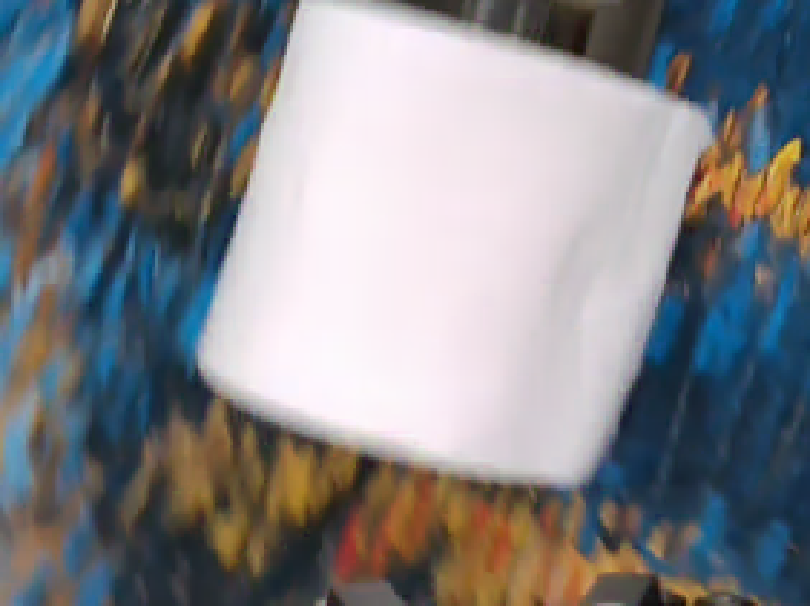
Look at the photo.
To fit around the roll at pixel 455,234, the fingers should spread one hundred thirteen millimetres.
